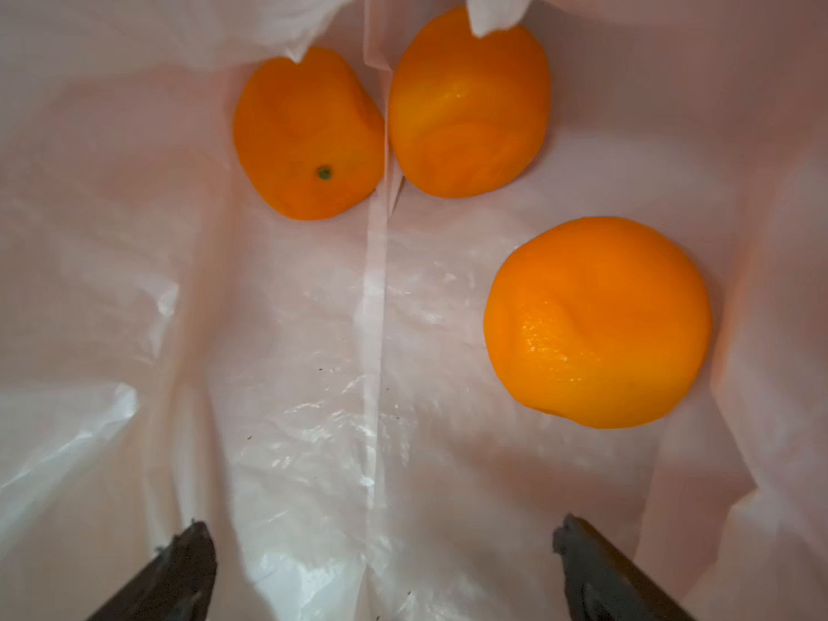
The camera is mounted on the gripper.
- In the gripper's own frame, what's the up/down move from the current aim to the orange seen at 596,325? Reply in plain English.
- In the eye-in-hand camera, the up/down gap between the gripper's aim and the orange seen at 596,325 is 29 mm up.
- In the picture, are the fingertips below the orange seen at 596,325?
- Yes.
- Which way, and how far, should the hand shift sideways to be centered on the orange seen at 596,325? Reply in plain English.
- The side offset from the fingertips to the orange seen at 596,325 works out to 73 mm to the right.
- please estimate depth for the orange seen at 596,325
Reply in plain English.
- The depth of the orange seen at 596,325 is 129 mm.
